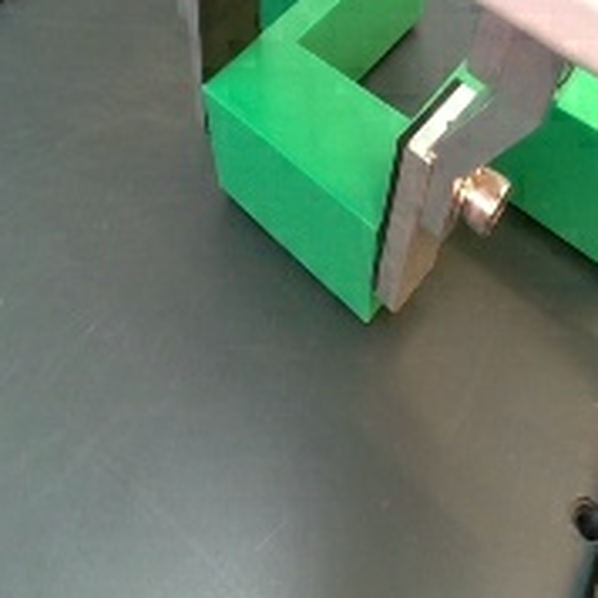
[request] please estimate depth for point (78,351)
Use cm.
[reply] 14.8 cm
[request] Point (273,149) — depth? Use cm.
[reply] 14.6 cm
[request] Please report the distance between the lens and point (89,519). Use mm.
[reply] 126 mm
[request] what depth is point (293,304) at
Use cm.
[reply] 15.2 cm
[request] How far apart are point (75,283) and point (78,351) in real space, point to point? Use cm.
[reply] 1.9 cm
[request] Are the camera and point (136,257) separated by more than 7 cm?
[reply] yes
